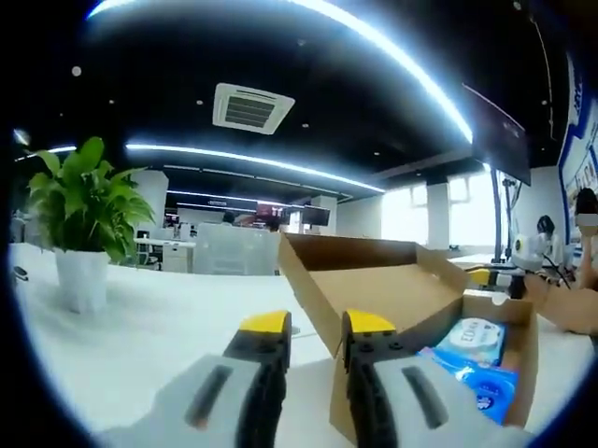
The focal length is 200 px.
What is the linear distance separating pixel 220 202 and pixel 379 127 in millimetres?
4578

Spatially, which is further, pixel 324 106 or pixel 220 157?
pixel 220 157

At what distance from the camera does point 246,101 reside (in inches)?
72.86

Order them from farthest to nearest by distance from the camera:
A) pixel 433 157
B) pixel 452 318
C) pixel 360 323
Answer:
1. pixel 433 157
2. pixel 452 318
3. pixel 360 323

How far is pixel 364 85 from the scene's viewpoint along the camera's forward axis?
1791 mm

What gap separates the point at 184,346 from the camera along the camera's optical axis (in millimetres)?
218

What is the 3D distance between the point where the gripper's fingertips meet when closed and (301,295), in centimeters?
6.7

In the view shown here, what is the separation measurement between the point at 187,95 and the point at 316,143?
226.9 centimetres

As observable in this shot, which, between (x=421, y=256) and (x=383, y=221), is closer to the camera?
(x=421, y=256)

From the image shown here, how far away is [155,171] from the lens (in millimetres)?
3864

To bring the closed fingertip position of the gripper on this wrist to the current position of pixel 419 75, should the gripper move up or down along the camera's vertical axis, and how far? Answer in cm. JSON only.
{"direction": "up", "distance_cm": 155.9}

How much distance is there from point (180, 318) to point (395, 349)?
419mm

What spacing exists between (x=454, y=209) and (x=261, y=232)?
14.626 feet

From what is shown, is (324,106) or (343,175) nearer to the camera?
(324,106)

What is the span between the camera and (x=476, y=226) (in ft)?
10.54

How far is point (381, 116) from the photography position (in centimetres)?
237.0

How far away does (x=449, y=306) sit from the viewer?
0.753 ft

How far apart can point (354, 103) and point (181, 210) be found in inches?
209.08

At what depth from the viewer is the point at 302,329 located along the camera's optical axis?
1.181 ft

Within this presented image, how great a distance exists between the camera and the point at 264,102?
1908 millimetres

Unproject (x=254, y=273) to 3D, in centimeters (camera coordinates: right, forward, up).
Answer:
(-32.2, 103.4, -26.1)

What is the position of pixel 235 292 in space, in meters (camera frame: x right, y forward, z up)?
(-0.247, 0.574, -0.212)

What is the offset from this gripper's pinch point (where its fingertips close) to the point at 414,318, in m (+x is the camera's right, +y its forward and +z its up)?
(0.122, 0.066, -0.058)

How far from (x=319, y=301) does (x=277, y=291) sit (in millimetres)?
525

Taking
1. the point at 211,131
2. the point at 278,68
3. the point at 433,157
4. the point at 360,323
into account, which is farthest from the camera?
the point at 433,157

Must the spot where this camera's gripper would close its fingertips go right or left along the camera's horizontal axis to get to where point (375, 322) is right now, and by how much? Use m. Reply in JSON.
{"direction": "right", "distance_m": 0.035}

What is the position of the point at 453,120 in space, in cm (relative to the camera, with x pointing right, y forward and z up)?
(214.5, 209.4, 161.4)
